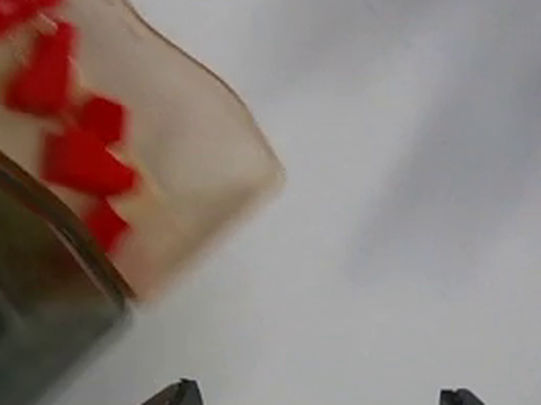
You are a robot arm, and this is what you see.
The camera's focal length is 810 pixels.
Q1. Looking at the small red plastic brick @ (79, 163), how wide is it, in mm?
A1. 20

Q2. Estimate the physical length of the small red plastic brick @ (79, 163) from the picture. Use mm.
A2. 34

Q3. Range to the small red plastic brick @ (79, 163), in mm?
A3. 283

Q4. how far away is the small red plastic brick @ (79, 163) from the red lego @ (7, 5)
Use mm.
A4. 57

